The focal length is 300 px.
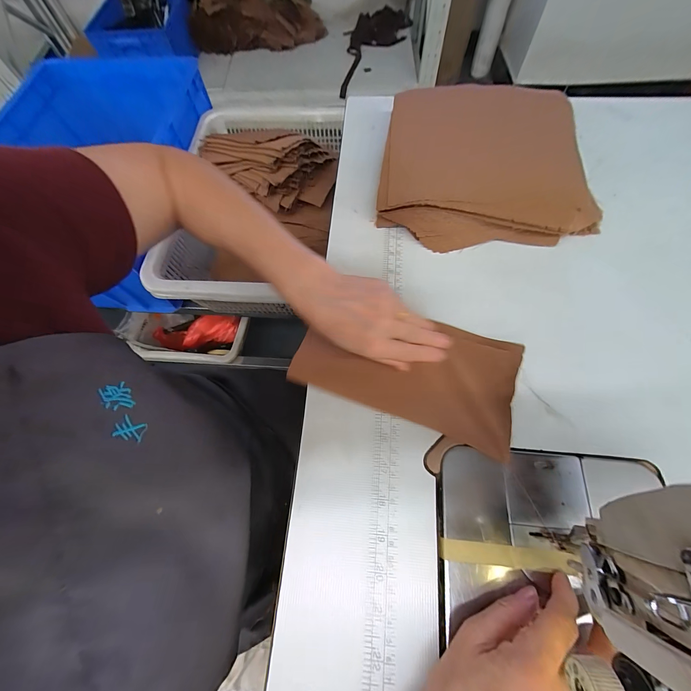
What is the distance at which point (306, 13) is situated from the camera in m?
1.551

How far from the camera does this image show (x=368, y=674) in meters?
0.212

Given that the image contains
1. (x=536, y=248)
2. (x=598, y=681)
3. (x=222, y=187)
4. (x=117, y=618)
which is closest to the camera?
(x=598, y=681)

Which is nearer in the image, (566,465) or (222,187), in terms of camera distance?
(566,465)

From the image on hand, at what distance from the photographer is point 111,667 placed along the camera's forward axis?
155 millimetres

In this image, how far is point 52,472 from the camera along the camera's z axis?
15.3 centimetres

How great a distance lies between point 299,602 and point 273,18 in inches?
84.69

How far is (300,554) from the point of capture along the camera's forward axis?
24.0 centimetres

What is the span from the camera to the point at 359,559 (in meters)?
0.239

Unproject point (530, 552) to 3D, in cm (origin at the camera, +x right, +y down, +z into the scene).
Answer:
(14.2, 15.9, 23.4)

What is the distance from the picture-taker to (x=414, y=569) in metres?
0.235

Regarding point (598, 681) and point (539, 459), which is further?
point (539, 459)

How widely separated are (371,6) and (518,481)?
8.479 feet

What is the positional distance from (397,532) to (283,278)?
23.0 centimetres

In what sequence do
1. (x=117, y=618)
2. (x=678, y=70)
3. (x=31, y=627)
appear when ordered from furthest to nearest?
(x=678, y=70) → (x=117, y=618) → (x=31, y=627)

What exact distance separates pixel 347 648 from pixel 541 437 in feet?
0.736

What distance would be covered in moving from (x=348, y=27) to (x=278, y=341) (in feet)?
5.847

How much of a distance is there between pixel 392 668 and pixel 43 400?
10.91 inches

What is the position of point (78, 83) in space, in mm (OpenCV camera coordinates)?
(-586, -575, 668)

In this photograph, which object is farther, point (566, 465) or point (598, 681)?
point (566, 465)

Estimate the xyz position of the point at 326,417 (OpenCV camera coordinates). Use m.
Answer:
(-0.017, 0.066, 0.283)

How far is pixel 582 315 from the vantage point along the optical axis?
32.2 cm

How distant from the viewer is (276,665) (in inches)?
8.47
